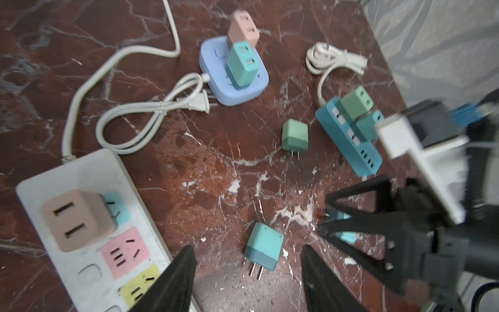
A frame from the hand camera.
### What's the straight distance from the teal cube near x=243, y=65 over to the teal plug near x=264, y=245? (in cm) A rough figure will do. Format: JSON
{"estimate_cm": 22}

### Determine the physical width of the teal cube near x=243, y=65. (in cm) A rough figure will do. Format: JSON
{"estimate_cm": 5}

### Which one is less deep in the scene, the teal cube near x=243, y=65 or the blue power strip near x=361, y=154? Format: JSON
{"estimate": "teal cube"}

### Please tell me the depth of the teal plug near x=264, y=245 as seen from the camera. (in cm) A rough figure will do. Format: JSON
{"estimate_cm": 23}

